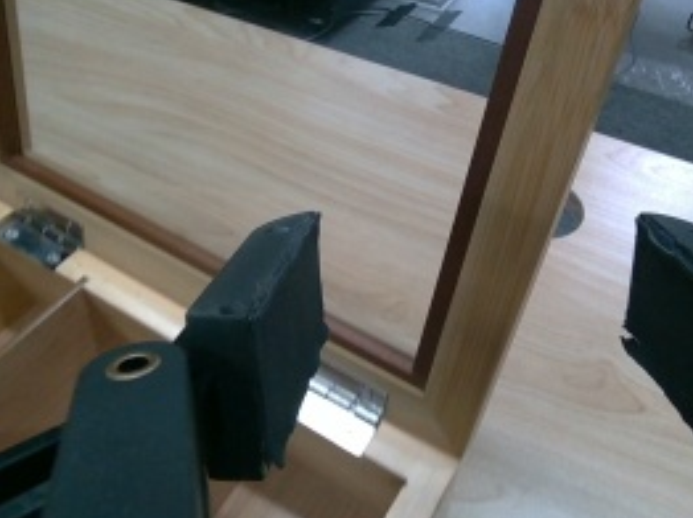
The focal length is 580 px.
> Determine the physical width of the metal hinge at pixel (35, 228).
18 mm
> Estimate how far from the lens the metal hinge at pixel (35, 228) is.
226 mm
